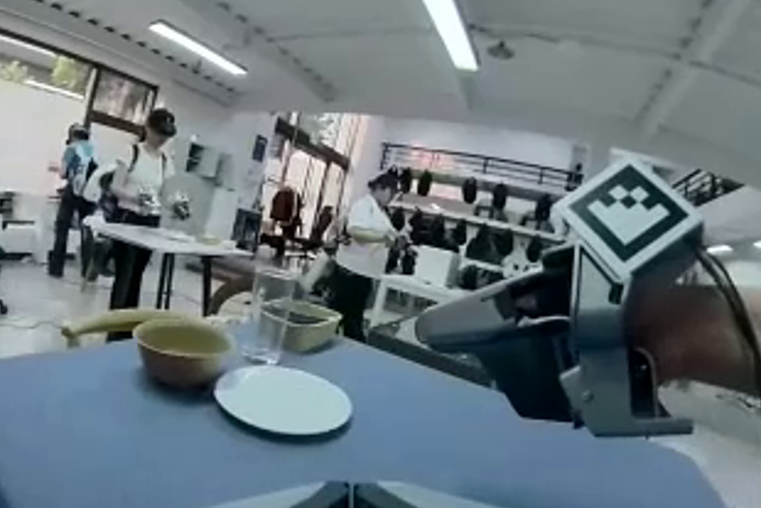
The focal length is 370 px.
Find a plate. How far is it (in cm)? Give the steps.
Pixel: (276, 401)
Opposite edges: (216, 390), (349, 412)
Span in the image = √((349 - 216)² + (412 - 390)²) = 135 px
Physical span ≈ 14.9 cm
Depth = focal length × physical span / span in the image = 370 × 14.9 / 135 = 40.8 cm
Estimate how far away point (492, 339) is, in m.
0.241
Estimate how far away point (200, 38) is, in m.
3.500
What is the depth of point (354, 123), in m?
5.055
